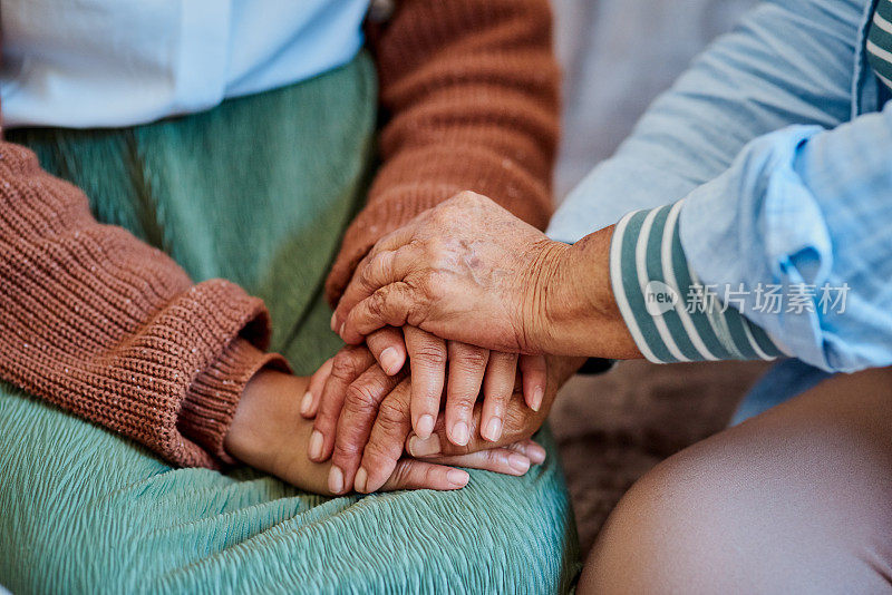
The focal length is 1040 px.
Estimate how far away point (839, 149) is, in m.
0.499
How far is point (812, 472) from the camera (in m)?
0.553
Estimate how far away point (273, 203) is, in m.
0.727
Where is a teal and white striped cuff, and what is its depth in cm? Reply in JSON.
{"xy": [675, 296], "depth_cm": 52.7}
